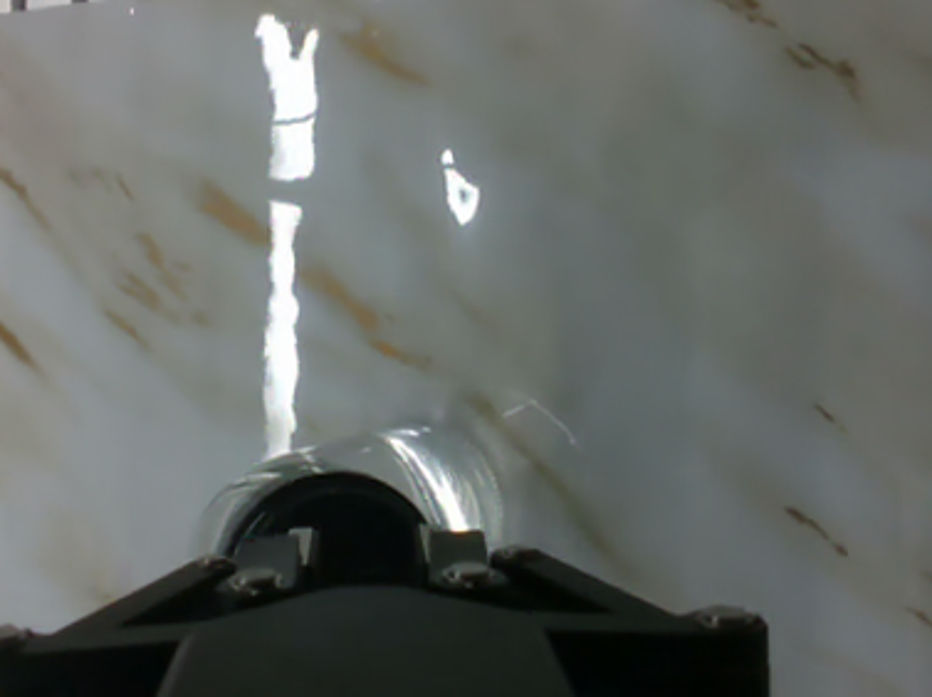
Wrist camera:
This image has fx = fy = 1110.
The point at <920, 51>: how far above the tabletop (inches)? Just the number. 0.0
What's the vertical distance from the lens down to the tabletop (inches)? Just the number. 14.7
